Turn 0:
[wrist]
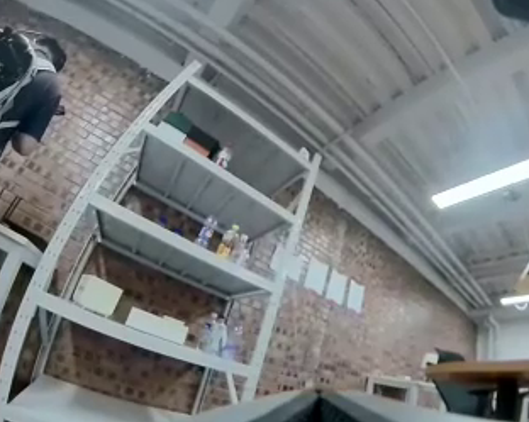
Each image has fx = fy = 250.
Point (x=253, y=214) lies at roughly 1.54 m from the camera.
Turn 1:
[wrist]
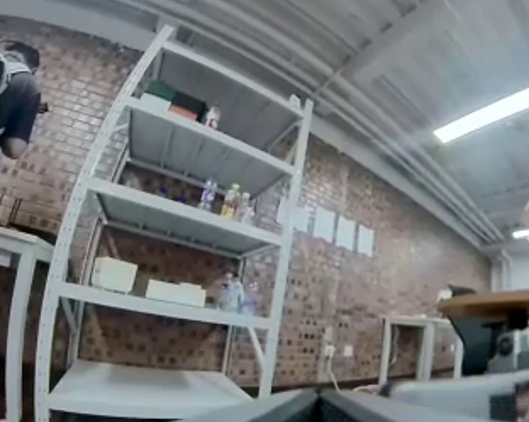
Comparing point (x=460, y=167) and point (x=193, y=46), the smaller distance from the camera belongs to point (x=193, y=46).
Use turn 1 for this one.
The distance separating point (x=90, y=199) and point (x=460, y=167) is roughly 4.02 m.
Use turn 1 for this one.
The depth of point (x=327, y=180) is 2.38 m.
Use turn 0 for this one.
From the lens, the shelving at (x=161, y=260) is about 1.47 m away.
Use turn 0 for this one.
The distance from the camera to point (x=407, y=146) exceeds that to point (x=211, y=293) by 0.76 m.
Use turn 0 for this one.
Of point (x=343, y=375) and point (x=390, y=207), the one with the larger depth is point (x=390, y=207).
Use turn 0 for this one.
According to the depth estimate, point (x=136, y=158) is 1.74 m from the camera.
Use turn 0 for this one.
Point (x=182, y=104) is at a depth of 1.58 m.
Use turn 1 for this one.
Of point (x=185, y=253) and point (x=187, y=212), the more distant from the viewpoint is point (x=185, y=253).
